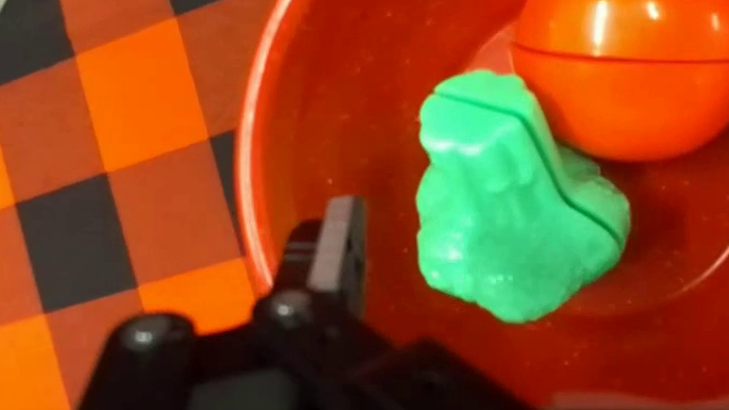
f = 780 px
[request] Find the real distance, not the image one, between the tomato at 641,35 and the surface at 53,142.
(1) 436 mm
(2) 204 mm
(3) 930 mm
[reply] 2
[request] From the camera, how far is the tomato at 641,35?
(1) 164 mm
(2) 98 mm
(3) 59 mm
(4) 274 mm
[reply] 1
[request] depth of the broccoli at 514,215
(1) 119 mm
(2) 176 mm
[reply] 2
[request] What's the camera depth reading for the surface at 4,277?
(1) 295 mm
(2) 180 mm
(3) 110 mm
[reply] 1
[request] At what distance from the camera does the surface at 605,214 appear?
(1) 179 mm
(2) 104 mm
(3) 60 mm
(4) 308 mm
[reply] 1
